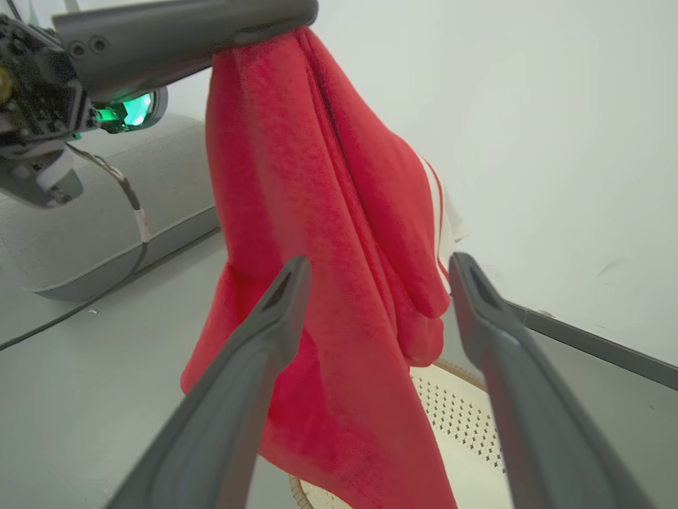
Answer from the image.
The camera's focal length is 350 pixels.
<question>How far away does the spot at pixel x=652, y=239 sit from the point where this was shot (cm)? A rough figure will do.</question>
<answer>I'd estimate 40 centimetres.</answer>
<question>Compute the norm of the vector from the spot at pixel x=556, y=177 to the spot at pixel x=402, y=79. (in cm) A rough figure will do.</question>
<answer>Straight line: 27 centimetres.</answer>
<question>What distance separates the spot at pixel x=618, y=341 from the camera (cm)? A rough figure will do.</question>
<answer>Somewhere near 49 centimetres.</answer>
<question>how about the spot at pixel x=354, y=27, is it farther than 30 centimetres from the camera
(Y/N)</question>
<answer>Y</answer>
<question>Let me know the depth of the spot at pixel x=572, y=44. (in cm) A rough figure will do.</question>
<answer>Approximately 37 centimetres.</answer>
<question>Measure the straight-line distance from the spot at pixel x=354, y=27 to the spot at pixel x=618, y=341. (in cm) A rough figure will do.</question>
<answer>About 63 centimetres, straight-line.</answer>
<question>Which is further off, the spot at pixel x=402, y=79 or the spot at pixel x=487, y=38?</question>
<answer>The spot at pixel x=402, y=79, I'd say.</answer>
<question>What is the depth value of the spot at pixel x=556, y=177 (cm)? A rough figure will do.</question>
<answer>The camera is 45 centimetres from the spot at pixel x=556, y=177.</answer>
